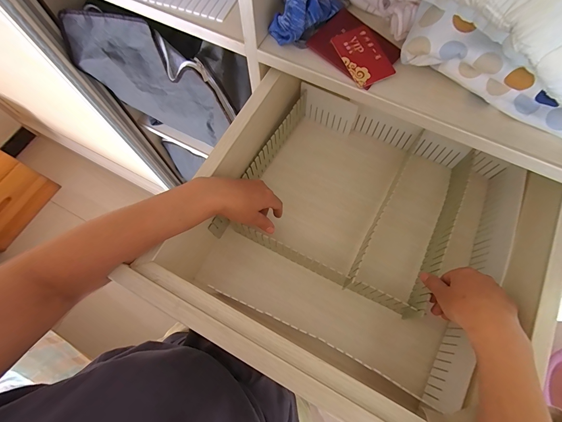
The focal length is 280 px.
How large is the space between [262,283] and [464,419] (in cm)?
34.8

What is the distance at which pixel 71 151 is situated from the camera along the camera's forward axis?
1.501m

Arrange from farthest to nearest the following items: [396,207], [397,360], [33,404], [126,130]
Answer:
1. [126,130]
2. [396,207]
3. [397,360]
4. [33,404]

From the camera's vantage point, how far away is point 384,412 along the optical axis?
10.95 inches

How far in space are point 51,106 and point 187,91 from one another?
3.378ft

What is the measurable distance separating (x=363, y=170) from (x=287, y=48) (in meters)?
0.270

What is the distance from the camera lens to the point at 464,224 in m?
0.516

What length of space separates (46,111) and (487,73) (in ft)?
5.339

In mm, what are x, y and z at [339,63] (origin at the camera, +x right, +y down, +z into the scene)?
(77, -195, 376)

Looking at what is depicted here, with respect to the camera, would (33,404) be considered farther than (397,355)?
No

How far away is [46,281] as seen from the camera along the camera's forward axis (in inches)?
10.52

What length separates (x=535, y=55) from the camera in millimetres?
206

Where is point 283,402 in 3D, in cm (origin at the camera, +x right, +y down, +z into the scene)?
(0.3, 26.8, 39.8)

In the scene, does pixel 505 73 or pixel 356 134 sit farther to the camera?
pixel 356 134

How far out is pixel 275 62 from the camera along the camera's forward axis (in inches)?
15.44

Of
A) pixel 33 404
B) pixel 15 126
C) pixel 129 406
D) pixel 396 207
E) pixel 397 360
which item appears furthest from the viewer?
pixel 15 126

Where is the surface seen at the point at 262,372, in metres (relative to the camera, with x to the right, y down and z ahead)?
(-0.019, 0.161, 0.283)

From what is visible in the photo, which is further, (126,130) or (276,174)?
(126,130)

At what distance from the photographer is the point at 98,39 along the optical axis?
0.607 metres

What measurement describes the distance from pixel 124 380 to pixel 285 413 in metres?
0.240

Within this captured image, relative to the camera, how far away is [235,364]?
15.90 inches

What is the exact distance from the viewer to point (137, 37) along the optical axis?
23.79 inches

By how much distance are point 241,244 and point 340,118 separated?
30.6 cm
